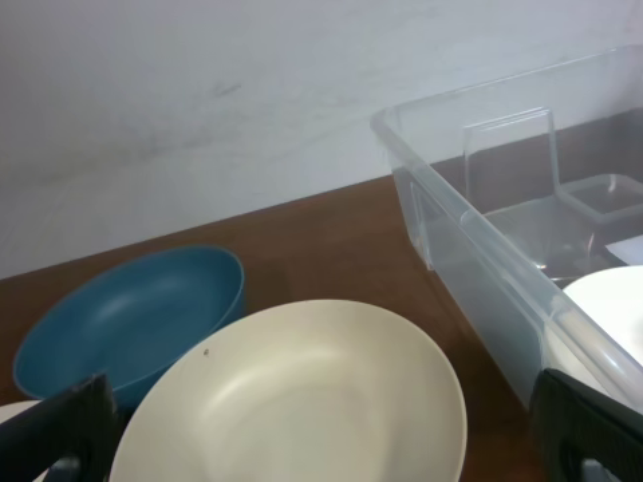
would 110 mm of forward travel leave the gripper short of the round cream shallow bowl at x=314, y=396
A) No
B) Yes
-> B
How should I move — left/right, up/down — so the gripper aims at the round cream shallow bowl at x=314, y=396?
A) left by 10 mm, down by 167 mm
B) left by 10 mm, up by 167 mm
-> A
